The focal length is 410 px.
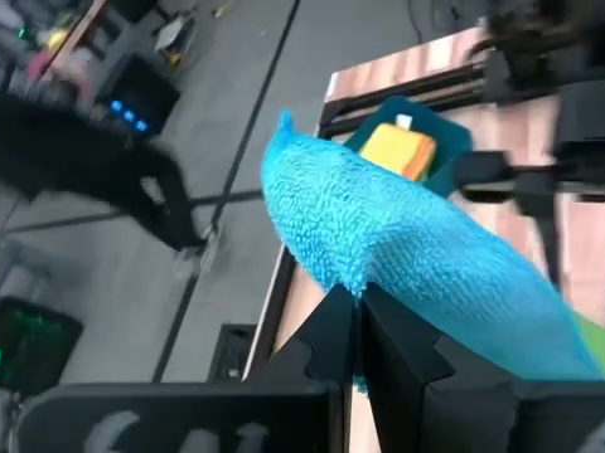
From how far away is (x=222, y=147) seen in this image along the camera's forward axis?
270.8cm

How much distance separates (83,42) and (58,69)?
423 millimetres

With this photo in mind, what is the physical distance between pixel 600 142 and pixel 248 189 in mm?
2140

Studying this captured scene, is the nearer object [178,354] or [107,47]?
[178,354]

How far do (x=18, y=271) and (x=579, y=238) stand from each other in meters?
3.222

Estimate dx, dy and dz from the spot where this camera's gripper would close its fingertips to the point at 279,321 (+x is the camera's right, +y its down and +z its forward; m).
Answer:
(-0.051, 0.133, 0.549)

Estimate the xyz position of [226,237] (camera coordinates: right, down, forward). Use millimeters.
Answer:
(-410, 58, 2222)

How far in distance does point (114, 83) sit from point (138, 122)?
0.328 m

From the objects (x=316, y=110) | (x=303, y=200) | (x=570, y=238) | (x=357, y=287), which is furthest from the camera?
(x=316, y=110)

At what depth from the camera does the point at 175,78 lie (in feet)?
12.335

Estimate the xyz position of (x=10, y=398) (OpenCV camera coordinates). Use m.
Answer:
(-1.749, 1.033, 2.467)

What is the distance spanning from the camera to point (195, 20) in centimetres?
415.4

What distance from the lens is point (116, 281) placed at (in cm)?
263.3

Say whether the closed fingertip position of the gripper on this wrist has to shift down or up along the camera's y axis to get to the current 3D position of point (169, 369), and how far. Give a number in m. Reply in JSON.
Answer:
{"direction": "down", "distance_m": 0.665}

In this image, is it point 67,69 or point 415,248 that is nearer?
point 415,248

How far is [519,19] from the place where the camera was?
48.0 cm

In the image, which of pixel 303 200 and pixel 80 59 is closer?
pixel 303 200

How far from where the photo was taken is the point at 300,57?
271.5cm

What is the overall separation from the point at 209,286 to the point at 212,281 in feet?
0.099

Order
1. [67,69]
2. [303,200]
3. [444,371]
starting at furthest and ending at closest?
[67,69] → [303,200] → [444,371]

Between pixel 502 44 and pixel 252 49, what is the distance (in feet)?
9.545

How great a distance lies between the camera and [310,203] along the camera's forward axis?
11.9 cm

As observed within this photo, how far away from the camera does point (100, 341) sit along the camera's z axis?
240.5 cm

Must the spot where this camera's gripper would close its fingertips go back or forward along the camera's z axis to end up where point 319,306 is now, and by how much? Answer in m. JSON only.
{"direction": "back", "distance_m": 0.021}

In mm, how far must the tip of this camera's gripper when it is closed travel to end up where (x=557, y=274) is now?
236

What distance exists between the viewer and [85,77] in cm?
342.3

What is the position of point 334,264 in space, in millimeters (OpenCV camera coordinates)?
(9, 10, 110)
